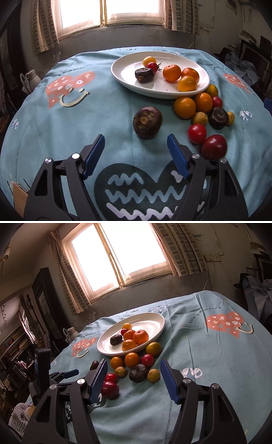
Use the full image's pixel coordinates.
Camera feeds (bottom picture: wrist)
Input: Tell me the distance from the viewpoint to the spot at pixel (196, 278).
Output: 80.3 centimeters from the camera.
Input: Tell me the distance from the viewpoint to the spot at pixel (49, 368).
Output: 14.6 centimeters from the camera.
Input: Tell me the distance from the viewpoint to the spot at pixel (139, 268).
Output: 93.7 centimeters from the camera.
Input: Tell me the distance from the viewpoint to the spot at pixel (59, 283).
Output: 117.9 centimeters from the camera.
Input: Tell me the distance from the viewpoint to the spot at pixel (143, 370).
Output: 20.8 centimeters from the camera.
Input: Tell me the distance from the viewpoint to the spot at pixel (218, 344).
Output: 17.4 centimeters from the camera.
